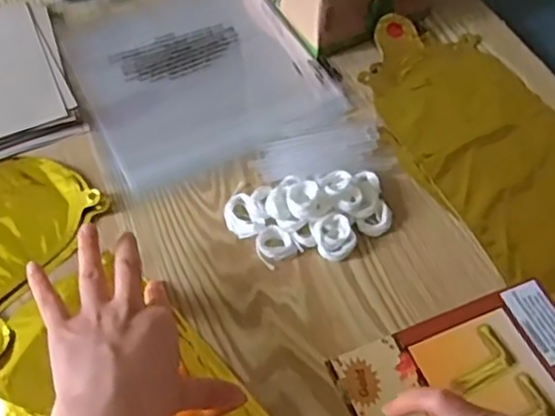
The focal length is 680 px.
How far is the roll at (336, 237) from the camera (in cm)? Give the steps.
Opposite edges: (322, 217), (344, 259)
Real size ≈ 3.5 cm
Apparent size = √((344 − 322)² + (259 − 217)²) = 47 px
Depth = focal length × real size ÷ apparent size = 680 × 3.5 ÷ 47 = 50.6 cm
